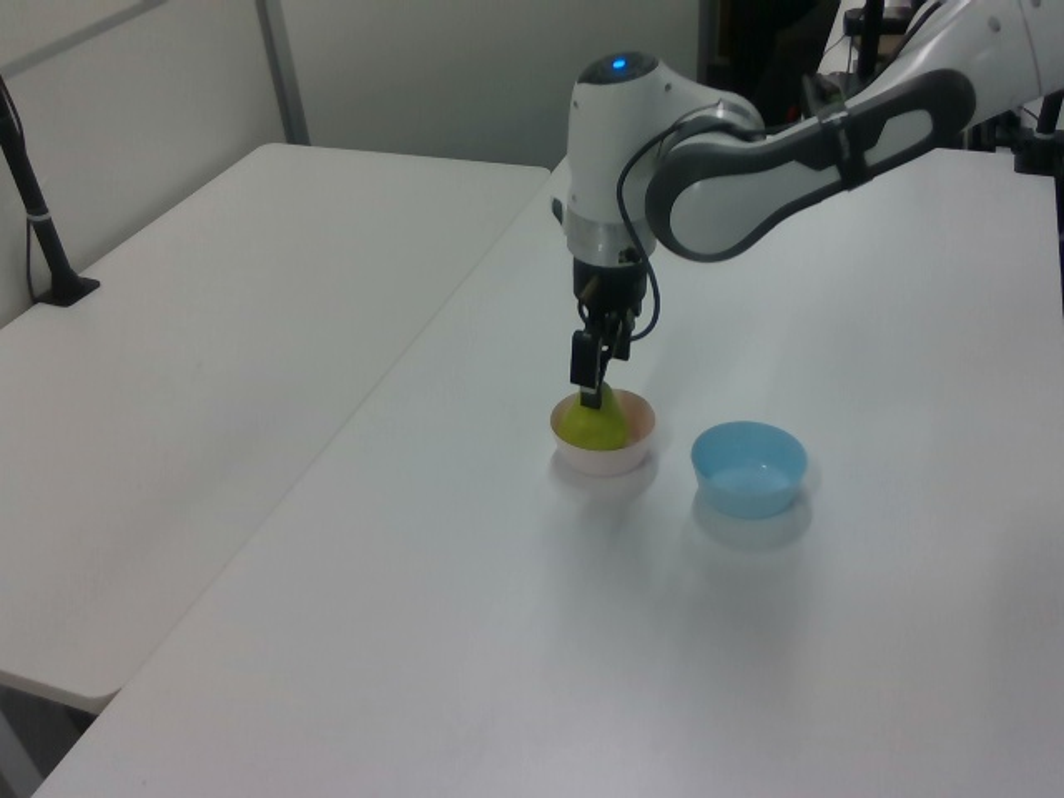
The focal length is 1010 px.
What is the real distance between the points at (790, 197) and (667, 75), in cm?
15.9
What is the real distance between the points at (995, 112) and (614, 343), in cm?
39.7
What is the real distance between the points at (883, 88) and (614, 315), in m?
0.343
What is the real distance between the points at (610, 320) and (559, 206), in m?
0.122
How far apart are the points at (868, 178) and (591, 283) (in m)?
0.282
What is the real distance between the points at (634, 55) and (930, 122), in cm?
25.6
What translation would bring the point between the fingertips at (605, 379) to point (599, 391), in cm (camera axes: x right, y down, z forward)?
-1.1, 1.3, -5.4
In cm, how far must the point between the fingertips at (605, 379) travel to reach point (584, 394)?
6.1
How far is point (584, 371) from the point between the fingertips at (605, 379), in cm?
7.5
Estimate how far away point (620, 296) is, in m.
0.980
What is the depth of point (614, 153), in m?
0.878
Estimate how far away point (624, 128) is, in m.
0.865
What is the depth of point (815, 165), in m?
0.786
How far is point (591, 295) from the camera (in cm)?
98.5
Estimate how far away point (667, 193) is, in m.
0.815
